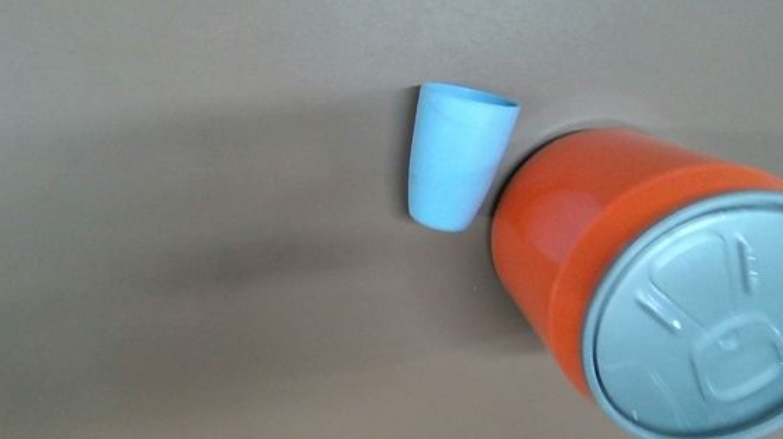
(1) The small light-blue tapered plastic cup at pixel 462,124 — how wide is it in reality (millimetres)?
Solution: 70 mm
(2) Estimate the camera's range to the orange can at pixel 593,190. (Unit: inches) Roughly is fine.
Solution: 14 in
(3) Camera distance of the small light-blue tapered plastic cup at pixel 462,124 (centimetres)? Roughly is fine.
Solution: 40 cm
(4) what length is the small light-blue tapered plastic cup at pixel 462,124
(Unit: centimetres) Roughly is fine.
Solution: 12 cm
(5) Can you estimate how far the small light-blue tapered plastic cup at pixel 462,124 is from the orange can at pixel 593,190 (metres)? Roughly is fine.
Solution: 0.11 m
